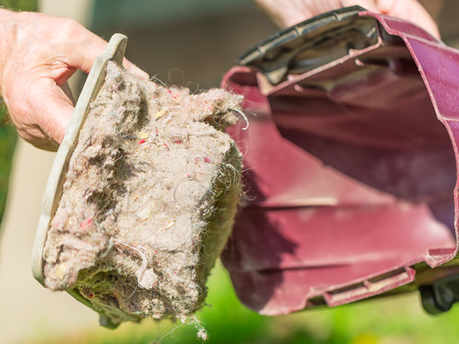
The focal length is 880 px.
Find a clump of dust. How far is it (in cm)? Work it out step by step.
Position in the image: (145, 200)
Edge pixels: (112, 321), (176, 88)
Size in the image = √((176 − 112)² + (321 − 88)²) = 242 px
Actual size ≈ 14.1 cm
Distance = focal length × actual size ÷ size in the image = 880 × 14.1 ÷ 242 = 51.3 cm
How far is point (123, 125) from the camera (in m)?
0.505
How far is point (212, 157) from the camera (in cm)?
51.9
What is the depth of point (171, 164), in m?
0.511
